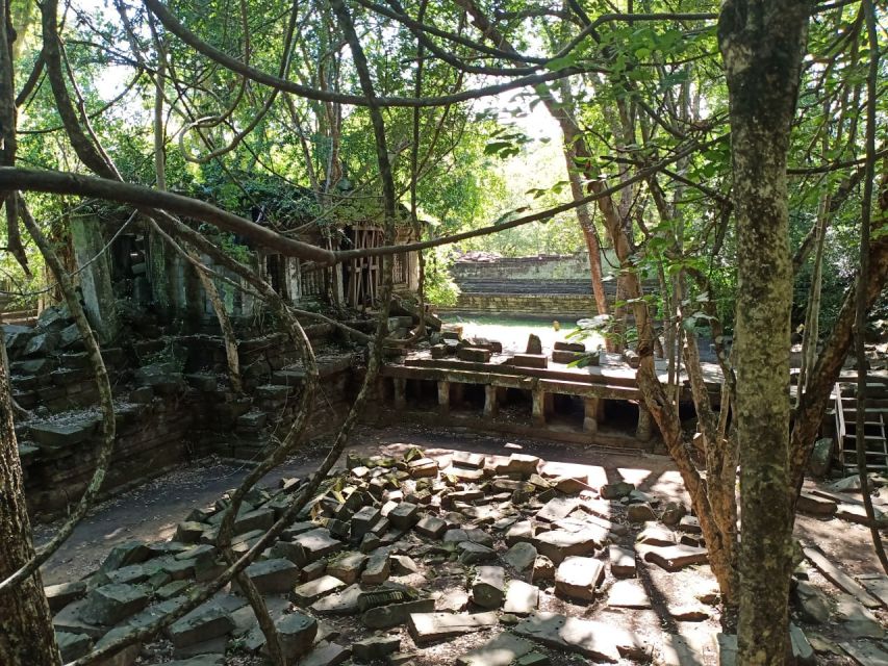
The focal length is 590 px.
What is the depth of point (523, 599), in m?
4.473
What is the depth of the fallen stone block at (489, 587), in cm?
446.1
